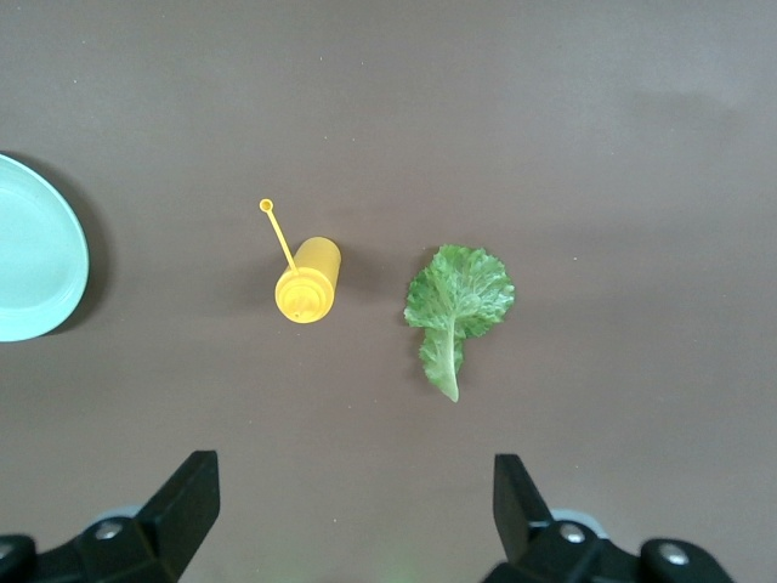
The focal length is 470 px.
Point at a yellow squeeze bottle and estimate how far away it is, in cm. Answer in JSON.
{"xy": [306, 286], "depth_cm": 36.6}
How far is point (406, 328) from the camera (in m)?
0.543
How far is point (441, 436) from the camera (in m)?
0.588
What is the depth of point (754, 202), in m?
0.522
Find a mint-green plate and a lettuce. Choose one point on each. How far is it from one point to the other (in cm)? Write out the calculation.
Mint-green plate: at (44, 254), depth ≈ 49.0 cm
Lettuce: at (463, 294), depth ≈ 51.3 cm
Difference in the image plane ≈ 44.5 cm
Depth difference = 51.3 − 49.0 = 2.3 cm
Straight-line distance = √(difference in the image plane² + depth difference²) = √(44.5² + 2.3²) = 44.6 cm
